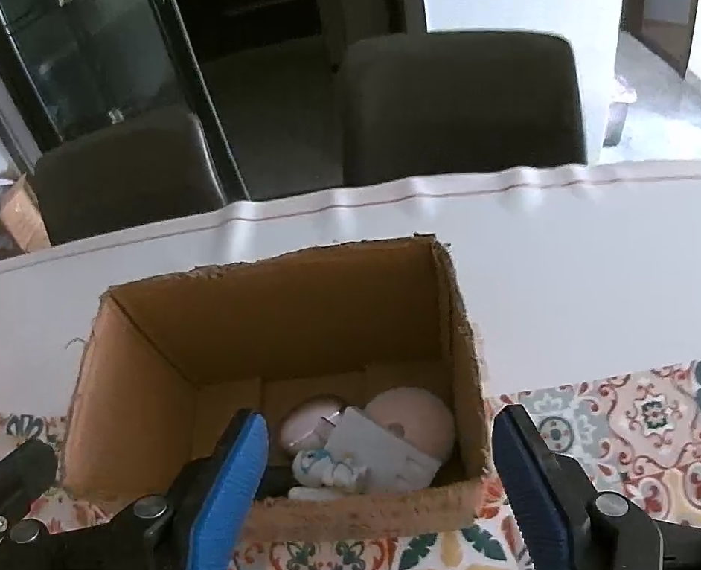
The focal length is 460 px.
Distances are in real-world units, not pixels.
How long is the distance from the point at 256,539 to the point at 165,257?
381mm

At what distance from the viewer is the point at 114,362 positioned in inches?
11.39

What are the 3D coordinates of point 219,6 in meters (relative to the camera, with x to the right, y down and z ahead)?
(-0.941, -1.953, 2.705)

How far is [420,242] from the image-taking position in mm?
270

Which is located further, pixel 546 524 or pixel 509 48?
pixel 509 48

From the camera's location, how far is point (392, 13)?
1.258 metres

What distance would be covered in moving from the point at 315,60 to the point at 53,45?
1.823 metres

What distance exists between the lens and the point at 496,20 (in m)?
1.119

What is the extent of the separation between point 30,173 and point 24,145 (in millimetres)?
116

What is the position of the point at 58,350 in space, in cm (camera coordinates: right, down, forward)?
(-36.8, 7.9, 48.9)

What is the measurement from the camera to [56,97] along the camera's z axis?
1.375 metres

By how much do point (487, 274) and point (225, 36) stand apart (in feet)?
10.501

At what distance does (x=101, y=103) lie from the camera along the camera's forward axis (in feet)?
4.676

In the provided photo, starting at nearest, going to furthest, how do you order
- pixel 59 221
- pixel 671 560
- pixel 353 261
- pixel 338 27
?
pixel 671 560 < pixel 353 261 < pixel 59 221 < pixel 338 27

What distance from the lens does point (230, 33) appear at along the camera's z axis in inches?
112.80

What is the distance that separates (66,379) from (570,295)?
0.556 m

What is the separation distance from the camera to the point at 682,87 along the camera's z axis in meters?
2.034

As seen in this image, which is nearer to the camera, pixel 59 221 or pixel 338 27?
pixel 59 221

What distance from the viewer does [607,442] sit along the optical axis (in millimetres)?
307

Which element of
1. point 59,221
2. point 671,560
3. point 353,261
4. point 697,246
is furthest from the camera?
point 59,221

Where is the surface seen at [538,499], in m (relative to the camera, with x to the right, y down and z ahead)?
(0.040, 0.046, 0.085)

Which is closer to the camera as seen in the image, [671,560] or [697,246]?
[671,560]

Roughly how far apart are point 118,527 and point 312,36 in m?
3.406
